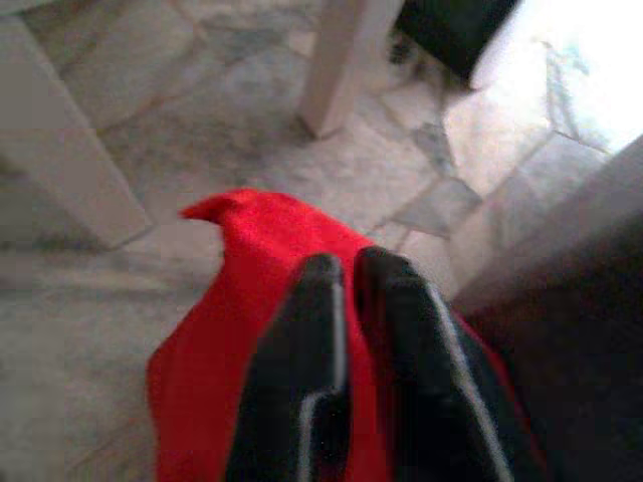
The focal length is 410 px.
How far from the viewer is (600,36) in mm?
851

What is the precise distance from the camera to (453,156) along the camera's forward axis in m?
0.683

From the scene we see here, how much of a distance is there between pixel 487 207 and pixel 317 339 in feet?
2.177

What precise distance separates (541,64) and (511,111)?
0.465 feet

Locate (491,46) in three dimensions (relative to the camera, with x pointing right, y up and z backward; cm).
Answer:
(26.2, 31.1, -64.4)

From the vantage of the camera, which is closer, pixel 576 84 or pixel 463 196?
pixel 463 196

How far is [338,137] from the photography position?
606 mm

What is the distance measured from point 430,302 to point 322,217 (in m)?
0.093

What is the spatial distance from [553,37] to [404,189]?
0.526 m

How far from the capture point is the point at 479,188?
67.6 centimetres

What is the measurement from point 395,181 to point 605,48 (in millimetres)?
610

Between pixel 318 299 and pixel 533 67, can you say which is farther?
pixel 533 67

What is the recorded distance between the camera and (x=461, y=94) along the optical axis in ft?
2.417

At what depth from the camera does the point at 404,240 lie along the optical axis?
59.3 centimetres

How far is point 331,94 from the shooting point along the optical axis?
49.0 centimetres

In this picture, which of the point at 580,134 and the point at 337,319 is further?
the point at 580,134

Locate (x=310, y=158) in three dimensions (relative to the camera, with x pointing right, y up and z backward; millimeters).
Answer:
(-22, 117, -570)

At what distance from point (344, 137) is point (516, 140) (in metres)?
0.346

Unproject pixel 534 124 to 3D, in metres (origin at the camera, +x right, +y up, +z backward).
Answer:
(0.391, 0.221, -0.761)

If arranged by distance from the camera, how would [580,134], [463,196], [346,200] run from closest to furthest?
[346,200] < [463,196] < [580,134]

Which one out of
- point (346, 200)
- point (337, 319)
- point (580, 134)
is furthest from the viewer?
point (580, 134)

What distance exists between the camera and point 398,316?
0.066 metres

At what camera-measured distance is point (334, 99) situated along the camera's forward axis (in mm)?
496
